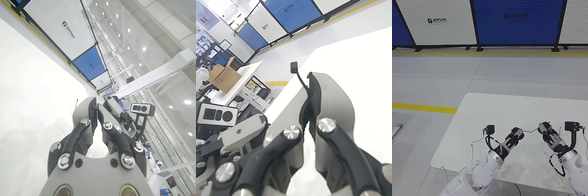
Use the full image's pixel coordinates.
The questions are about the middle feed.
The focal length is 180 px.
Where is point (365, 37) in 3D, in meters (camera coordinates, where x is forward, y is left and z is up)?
(0.491, -0.225, 0.185)

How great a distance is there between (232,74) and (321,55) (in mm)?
1248

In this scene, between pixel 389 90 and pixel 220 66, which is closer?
pixel 389 90

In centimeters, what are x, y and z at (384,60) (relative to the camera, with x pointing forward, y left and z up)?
(37.3, -21.4, 8.8)

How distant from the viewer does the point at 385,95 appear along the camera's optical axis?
312mm

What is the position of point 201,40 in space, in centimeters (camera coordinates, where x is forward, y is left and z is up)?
(412.9, 208.7, 136.7)

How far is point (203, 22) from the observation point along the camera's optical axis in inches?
177.88

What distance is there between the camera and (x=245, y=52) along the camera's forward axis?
17.226 ft

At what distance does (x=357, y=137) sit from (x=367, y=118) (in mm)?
41

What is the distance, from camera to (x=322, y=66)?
0.579 m

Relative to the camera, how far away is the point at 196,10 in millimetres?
4326

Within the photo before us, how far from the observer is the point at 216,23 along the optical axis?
15.462ft

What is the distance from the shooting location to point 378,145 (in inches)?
10.36

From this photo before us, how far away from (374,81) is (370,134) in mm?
128

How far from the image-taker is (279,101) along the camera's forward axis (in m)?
0.644

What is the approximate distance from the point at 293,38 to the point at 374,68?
355.1 centimetres

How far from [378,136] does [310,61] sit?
467 millimetres

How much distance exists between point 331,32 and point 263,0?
81.52 inches

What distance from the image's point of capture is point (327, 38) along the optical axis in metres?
2.463
